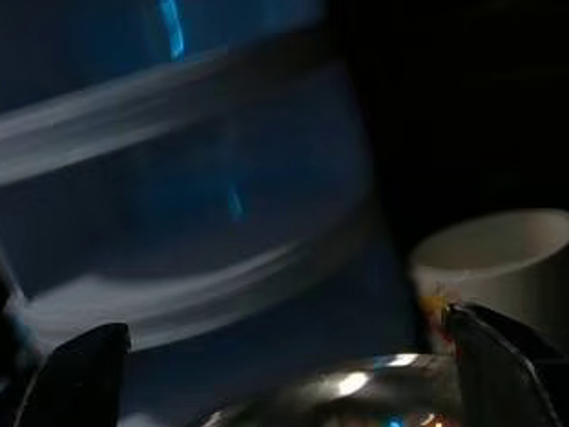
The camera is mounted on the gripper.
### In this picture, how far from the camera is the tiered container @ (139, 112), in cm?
43.0 cm, roughly.

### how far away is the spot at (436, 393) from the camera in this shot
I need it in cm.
Depth: 34.4 cm.

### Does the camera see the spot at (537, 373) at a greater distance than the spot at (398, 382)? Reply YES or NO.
NO

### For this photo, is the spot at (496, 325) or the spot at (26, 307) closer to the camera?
That would be the spot at (496, 325).

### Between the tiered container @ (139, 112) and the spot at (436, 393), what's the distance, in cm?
About 22.7 cm apart.

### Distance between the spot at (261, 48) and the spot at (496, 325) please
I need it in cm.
Looks like 39.0 cm.

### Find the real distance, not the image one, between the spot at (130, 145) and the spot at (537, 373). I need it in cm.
About 37.7 cm apart.

